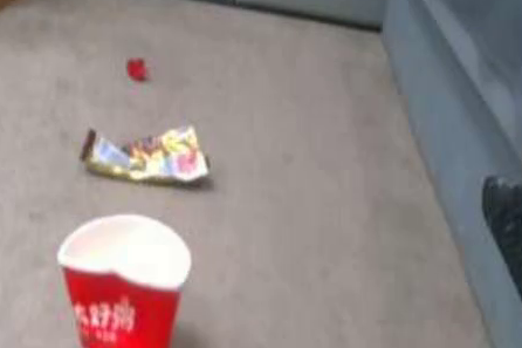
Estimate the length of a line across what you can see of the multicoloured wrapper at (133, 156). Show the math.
Actual size ≈ 19.2 cm
Edges: (81, 156), (205, 156)
Size in the image = 205 − 81 = 124 px
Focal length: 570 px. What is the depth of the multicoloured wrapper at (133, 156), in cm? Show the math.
Depth = focal length × actual size / size in the image = 570 × 19.2 / 124 = 88.3 cm
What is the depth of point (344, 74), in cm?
124.9
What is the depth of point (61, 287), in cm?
65.6
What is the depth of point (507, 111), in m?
0.710
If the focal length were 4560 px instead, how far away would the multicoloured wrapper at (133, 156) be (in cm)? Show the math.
Depth = focal length × actual size / size in the image = 4560 × 19.2 / 124 = 706.1 cm
